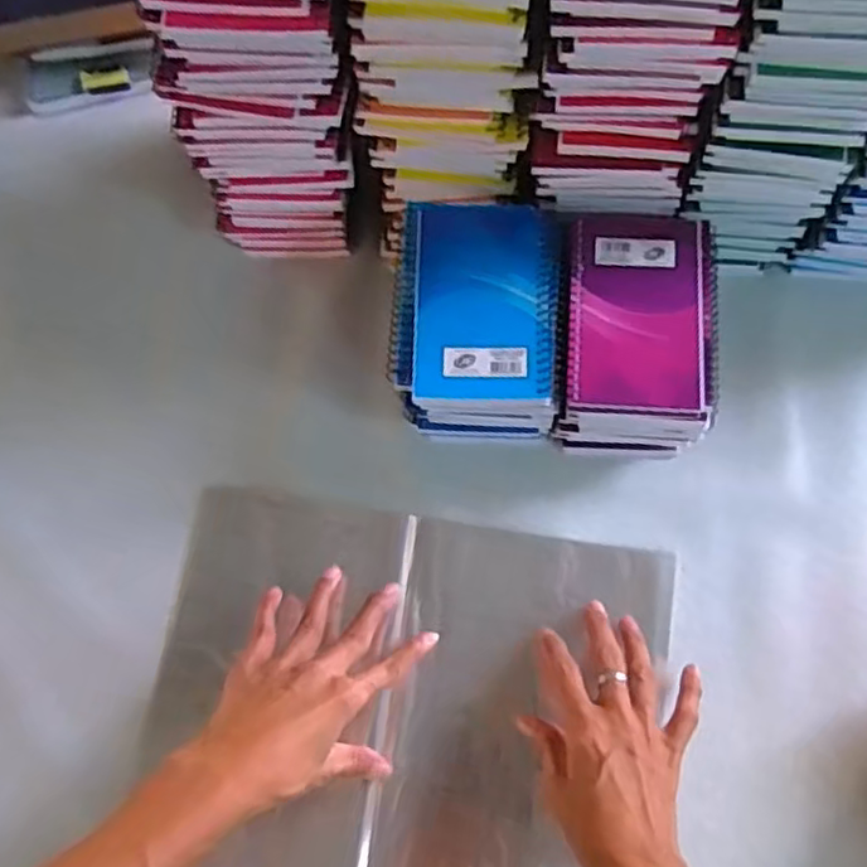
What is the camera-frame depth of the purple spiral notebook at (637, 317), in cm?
50.5
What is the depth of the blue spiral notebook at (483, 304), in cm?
50.5
